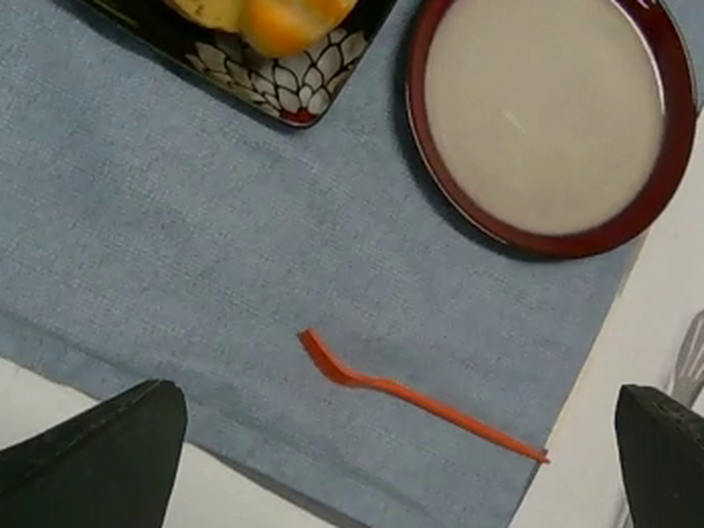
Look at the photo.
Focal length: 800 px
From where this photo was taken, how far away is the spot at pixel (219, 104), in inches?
About 17.5 in.
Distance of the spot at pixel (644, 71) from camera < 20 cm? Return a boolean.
False
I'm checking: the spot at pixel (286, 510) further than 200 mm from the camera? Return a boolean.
True
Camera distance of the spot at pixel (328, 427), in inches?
Estimated at 18.0 in.
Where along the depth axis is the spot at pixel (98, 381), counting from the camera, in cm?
About 42.9 cm.
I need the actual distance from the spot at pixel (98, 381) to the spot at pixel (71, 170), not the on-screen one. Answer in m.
About 0.111 m apart.
